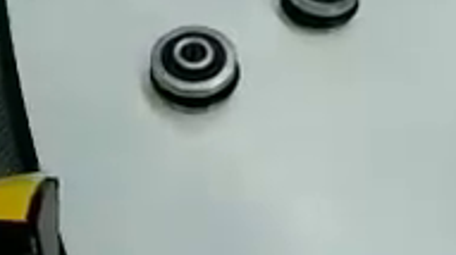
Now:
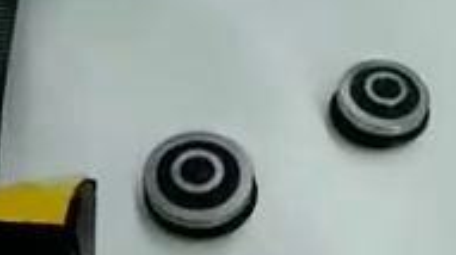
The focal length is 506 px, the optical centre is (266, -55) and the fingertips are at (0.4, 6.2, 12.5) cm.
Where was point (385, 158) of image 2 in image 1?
[330, 35]
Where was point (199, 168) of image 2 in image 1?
[194, 50]
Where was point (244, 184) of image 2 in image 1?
[230, 61]
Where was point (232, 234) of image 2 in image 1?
[223, 102]
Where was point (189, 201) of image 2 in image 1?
[189, 76]
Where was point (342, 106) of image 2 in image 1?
out of view
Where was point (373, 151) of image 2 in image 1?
[319, 30]
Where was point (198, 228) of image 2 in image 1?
[197, 97]
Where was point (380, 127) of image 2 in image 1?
[323, 10]
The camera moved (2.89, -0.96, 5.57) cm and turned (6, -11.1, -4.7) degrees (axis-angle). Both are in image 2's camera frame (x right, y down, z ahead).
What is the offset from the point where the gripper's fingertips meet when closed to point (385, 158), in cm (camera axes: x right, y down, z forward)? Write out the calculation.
Same point in image 1: (330, 35)
Lens distortion: too large to triangulate
Depth ~ 20.0 cm
Right of the camera ~ 5.1 cm
Down from the camera ~ 9.2 cm
Offset = (right, down, depth) - fingertips = (5.1, 9.2, 20.0) - (0.4, 6.2, 12.5) = (4.7, 3.0, 7.5) cm
Between the fingers? no
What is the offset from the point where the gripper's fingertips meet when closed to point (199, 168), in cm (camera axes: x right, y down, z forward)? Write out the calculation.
Same point in image 1: (194, 50)
Lens distortion: noticeable, but triangulation still works here
Corrected for the turn = (194, 50) rotated by (-6, 11.1, 4.7) degrees = (281, 103)
Parallax in x = 281 - 199 = 82 px
Pixels from centre = 281 - 266 = 15 px
Depth = (focal length * move right - pixels from centre * move ahead) / parallax = (506 * 2.89 - 15 * 5.57) / 82 = (1462.34 - 83.55) / 82 = 1378.79 / 82 = 16.8 cm
Right of the camera ~ -2.4 cm
Down from the camera ~ 8.0 cm
Offset = (right, down, depth) - fingertips = (-2.4, 8.0, 16.8) - (0.4, 6.2, 12.5) = (-2.8, 1.8, 4.3) cm
Between the fingers? no
